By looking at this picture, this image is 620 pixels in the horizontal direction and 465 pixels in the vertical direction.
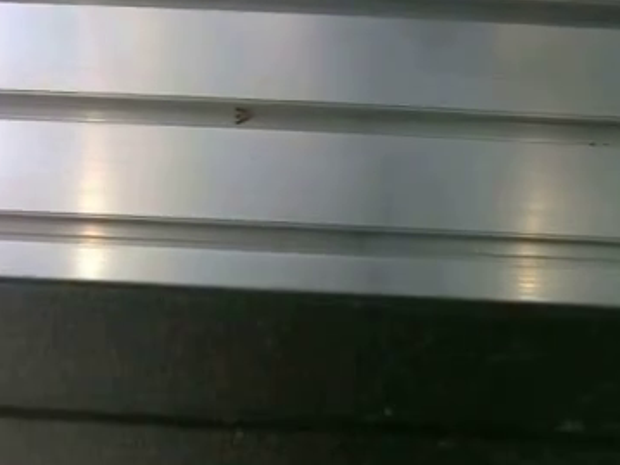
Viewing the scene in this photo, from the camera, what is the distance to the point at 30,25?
0.750 feet

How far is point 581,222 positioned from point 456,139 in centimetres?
4.8

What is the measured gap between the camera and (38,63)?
0.742 ft

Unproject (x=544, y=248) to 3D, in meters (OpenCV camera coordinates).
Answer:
(0.076, 0.005, 0.229)

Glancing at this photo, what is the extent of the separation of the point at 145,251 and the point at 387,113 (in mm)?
91

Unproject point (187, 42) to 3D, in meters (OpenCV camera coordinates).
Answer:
(-0.041, -0.062, 0.230)

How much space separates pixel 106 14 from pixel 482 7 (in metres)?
0.124

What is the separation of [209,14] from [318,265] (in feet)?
0.296

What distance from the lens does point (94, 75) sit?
22.6 centimetres

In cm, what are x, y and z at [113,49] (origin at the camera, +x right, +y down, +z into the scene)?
(-6.5, -6.0, 22.8)

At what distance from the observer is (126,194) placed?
0.222 meters

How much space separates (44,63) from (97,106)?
0.023 metres

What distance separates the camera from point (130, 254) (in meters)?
0.221

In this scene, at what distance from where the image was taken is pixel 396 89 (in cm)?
23.0

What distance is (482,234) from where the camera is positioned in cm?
22.7

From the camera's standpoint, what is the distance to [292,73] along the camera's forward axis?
230mm

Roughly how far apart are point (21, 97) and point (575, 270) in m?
0.190

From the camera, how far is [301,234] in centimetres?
22.6
